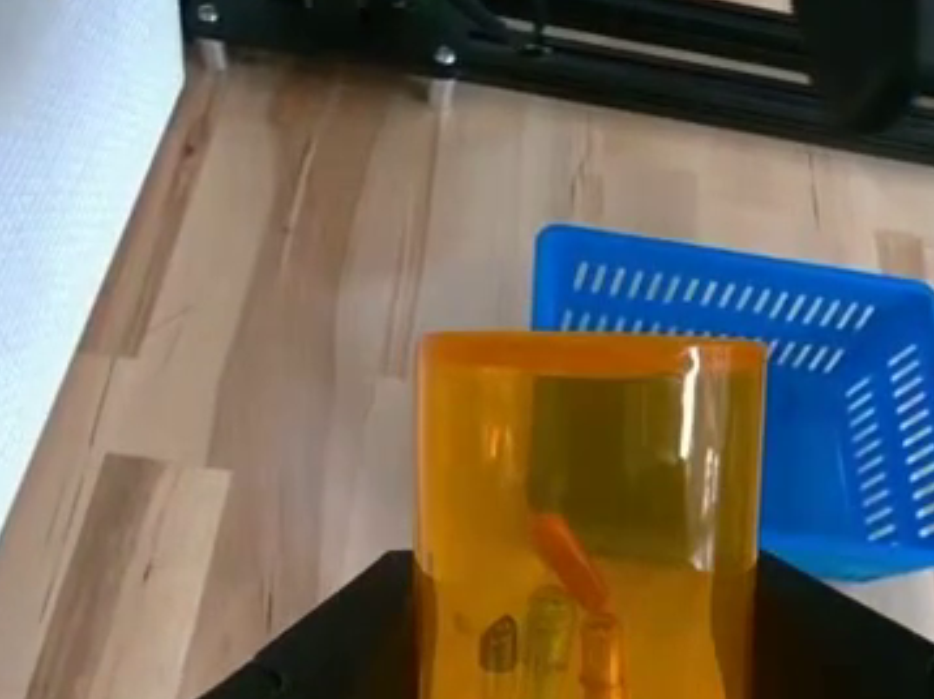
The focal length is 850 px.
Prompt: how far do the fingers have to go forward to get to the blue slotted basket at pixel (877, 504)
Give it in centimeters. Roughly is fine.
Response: It's 19 cm.

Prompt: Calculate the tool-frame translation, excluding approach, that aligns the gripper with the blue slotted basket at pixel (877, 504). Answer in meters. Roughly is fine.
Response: It's 0.13 m to the right and 0.08 m down in the gripper's frame.

